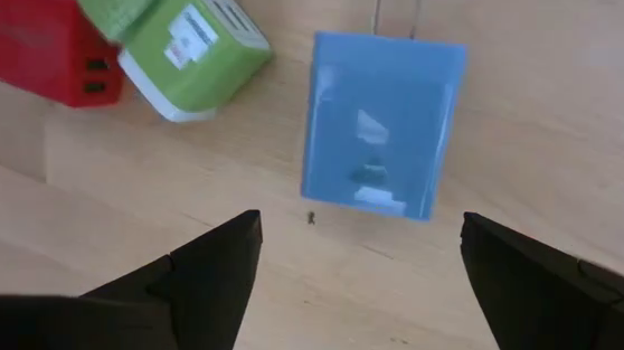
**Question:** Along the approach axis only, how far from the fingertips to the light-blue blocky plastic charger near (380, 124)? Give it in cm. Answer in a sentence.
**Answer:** Measured along the approach axis, the fingertips are short of the light-blue blocky plastic charger near (380, 124) by 1.3 cm.

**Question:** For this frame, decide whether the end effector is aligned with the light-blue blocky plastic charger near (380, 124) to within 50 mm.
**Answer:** Yes.

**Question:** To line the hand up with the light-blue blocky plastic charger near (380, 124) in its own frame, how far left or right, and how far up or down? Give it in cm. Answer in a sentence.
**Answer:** The in-plane displacement from the gripper axis to the light-blue blocky plastic charger near (380, 124) amounts to 0.7 cm right and 2.9 cm up.

